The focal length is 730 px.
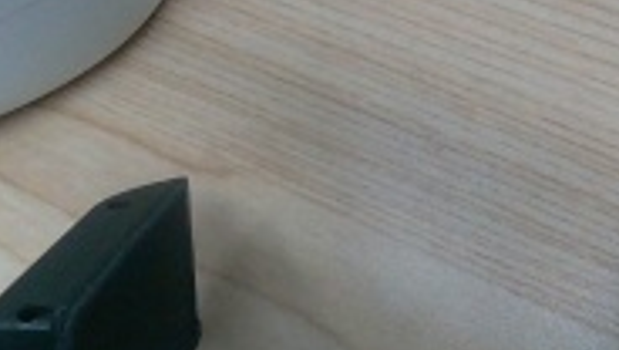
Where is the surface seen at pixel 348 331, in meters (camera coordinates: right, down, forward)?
(0.006, 0.025, 0.115)

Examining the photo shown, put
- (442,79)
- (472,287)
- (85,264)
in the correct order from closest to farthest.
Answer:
1. (85,264)
2. (472,287)
3. (442,79)

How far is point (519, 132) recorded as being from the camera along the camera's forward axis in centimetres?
12.8

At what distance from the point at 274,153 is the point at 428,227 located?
0.031m

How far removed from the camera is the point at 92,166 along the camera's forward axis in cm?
13.7

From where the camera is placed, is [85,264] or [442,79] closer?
[85,264]

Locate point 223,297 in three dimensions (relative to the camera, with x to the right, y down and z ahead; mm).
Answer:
(-14, 20, 121)

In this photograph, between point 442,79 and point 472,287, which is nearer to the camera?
point 472,287

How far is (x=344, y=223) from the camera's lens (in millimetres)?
124

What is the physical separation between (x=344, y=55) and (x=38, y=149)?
59 mm

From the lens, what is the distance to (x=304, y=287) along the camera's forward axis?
0.392ft

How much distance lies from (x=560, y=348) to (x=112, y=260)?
0.227 ft

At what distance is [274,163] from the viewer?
0.132 metres

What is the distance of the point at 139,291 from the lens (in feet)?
0.267

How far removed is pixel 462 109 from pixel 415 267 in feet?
0.105

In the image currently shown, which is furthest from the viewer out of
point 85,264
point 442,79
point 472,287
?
point 442,79

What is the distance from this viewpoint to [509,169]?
125mm

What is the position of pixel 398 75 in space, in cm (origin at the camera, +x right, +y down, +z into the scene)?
(1.7, -1.9, 13.8)

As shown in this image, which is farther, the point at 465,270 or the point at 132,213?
the point at 465,270

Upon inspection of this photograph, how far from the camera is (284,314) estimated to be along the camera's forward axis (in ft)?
0.387

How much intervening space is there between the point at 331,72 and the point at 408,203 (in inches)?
1.24

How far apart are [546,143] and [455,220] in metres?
0.022

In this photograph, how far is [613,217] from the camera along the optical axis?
11.8cm
